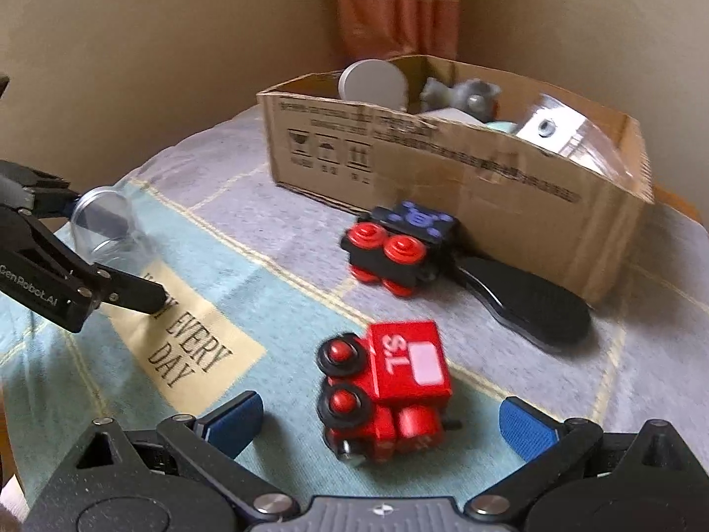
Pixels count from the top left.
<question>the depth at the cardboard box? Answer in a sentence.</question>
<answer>From the viewpoint of this photo, the cardboard box is 6.8in away.</answer>
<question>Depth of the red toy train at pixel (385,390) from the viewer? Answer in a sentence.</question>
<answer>The camera depth at the red toy train at pixel (385,390) is 5.1in.</answer>
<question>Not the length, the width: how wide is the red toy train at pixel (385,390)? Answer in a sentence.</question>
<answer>The red toy train at pixel (385,390) has a width of 1.9in.</answer>
